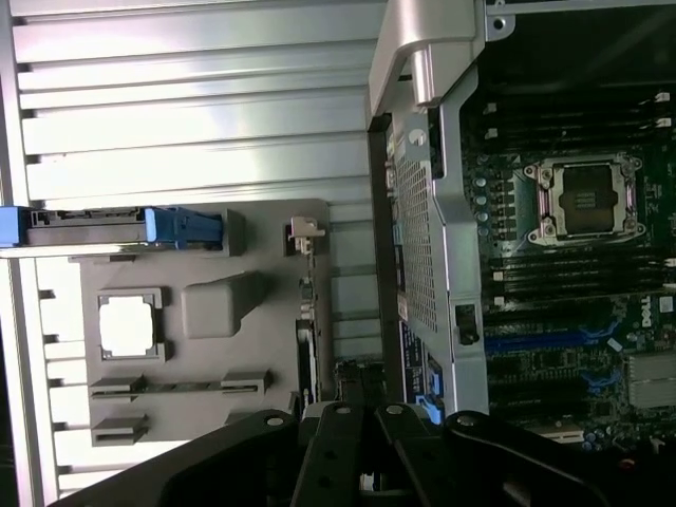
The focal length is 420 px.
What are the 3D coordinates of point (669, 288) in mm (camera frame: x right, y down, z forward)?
(269, 24, 332)

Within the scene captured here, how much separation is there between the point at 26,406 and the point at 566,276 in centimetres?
48.9

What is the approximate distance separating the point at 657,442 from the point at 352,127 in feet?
1.25

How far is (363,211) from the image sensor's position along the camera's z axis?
36.7 cm

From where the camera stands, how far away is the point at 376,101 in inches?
11.21

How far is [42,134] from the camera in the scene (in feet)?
1.20

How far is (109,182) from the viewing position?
36.6 cm

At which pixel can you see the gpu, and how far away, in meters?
[306, 316], 0.299 meters

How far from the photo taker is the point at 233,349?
0.36 m

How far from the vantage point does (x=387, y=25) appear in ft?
0.74

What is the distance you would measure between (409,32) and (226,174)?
21.5 cm

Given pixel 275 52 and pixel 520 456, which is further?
pixel 275 52

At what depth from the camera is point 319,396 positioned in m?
0.29

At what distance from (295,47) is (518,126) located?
0.663 feet

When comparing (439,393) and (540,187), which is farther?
(540,187)

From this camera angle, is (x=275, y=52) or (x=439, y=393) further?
(x=275, y=52)

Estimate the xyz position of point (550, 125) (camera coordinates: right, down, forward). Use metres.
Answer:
(0.179, -0.112, 0.345)

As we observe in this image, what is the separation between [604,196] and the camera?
1.142ft
